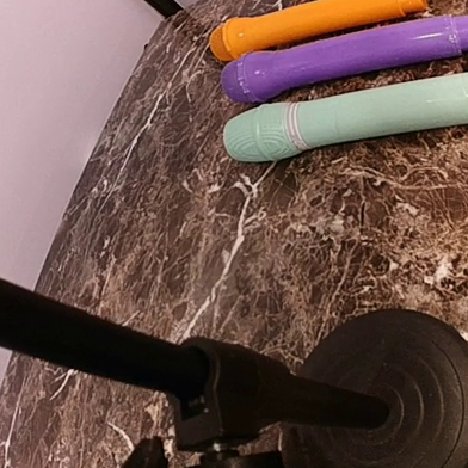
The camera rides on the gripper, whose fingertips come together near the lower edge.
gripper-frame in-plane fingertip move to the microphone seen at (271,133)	right: 1.4 inches, up: 1.5 inches
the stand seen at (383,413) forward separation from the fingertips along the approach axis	2.2 inches
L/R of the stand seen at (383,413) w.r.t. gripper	right
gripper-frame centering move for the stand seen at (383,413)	right: 2.9 inches, down: 2.2 inches
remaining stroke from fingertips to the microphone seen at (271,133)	9.0 inches
